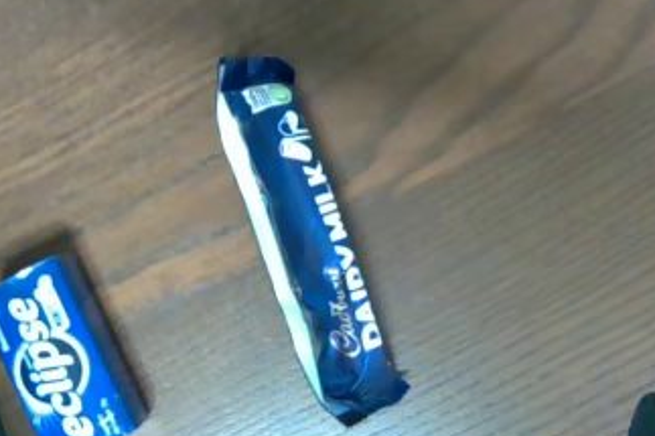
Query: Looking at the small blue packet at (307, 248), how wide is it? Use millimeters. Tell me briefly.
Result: That'd be about 34 mm.
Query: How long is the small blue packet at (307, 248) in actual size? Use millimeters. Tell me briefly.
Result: That's around 145 mm.
